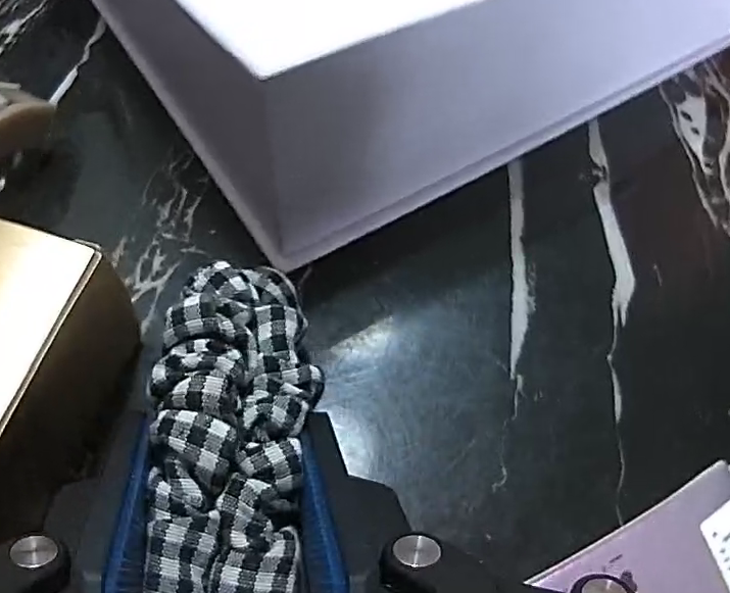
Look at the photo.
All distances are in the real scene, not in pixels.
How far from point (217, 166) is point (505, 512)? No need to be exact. 11 cm
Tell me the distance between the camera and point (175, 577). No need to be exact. 9 cm
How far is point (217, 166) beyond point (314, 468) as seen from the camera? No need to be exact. 6 cm
